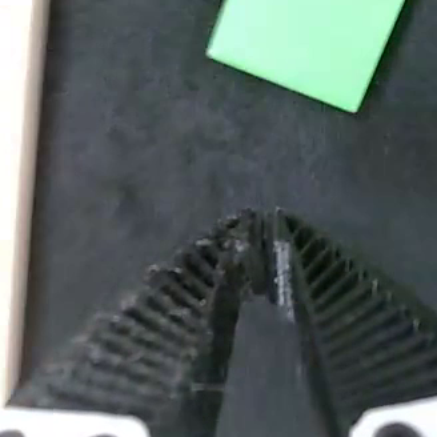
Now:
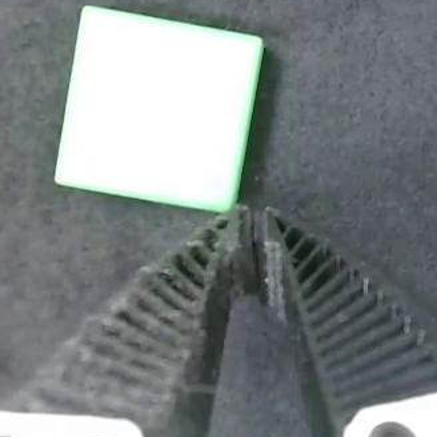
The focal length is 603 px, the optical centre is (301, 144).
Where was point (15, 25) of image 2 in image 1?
out of view
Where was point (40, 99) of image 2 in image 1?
out of view
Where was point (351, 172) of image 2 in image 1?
out of view
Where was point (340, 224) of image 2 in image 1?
out of view
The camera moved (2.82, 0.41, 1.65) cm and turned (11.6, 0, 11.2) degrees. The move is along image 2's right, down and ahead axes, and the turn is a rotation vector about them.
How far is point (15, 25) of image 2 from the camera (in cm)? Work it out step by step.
Match in image 1: out of view, so can't triangulate
Depth by eye ≈ 13.0 cm
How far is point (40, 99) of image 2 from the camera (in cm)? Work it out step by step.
Match in image 1: out of view, so can't triangulate
Depth by eye ≈ 13.1 cm
